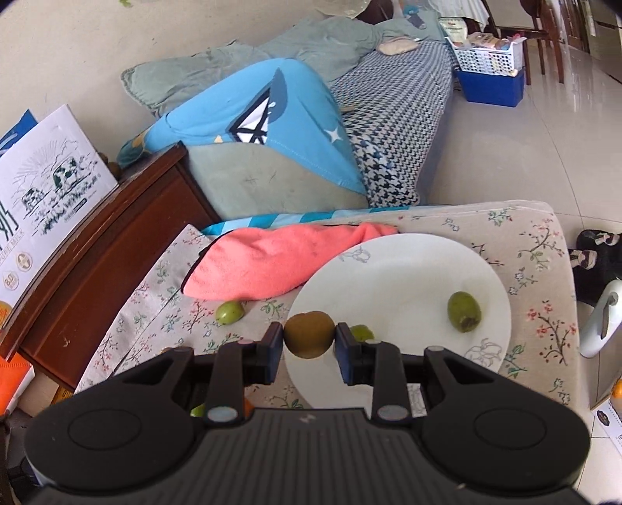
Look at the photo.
depth to the surface at (x=116, y=226): 40.1 centimeters
depth to the brown kiwi seen at (x=308, y=333): 13.2 centimeters
depth to the surface at (x=121, y=122): 66.6 centimeters
depth to the white plate seen at (x=404, y=272): 28.1 centimeters
depth to the surface at (x=500, y=157): 85.4 centimeters
depth to the surface at (x=469, y=84): 119.0 centimeters
depth at the surface at (x=392, y=28): 124.3 centimeters
camera depth of the surface at (x=446, y=288): 24.6 centimeters
